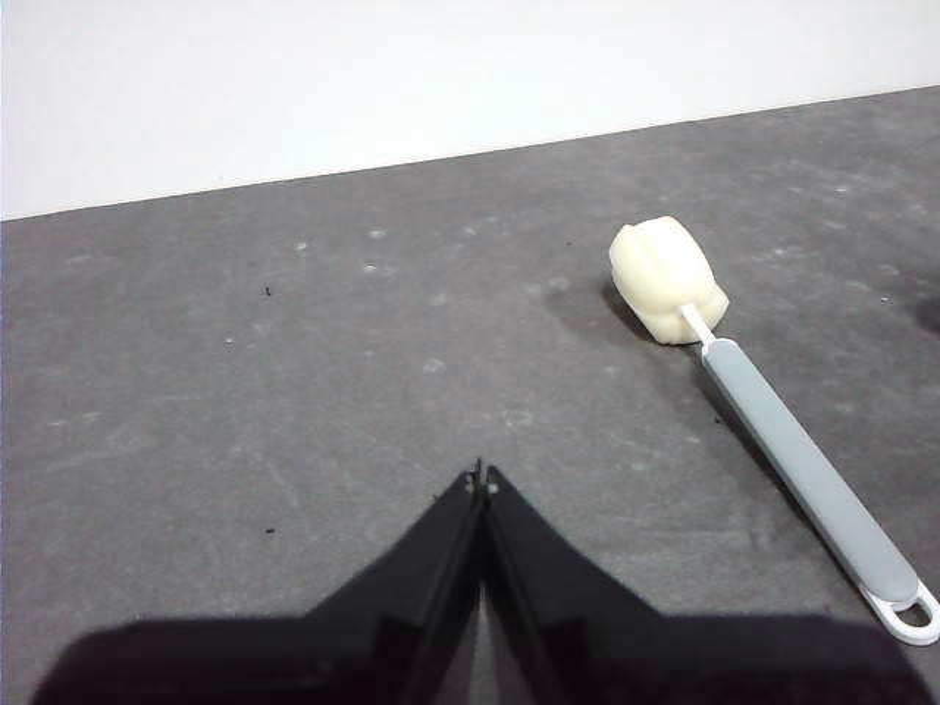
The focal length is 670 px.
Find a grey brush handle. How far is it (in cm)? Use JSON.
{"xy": [854, 535], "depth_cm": 25.0}
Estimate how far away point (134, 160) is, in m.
0.67
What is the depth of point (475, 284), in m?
0.48
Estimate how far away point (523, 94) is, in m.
0.74
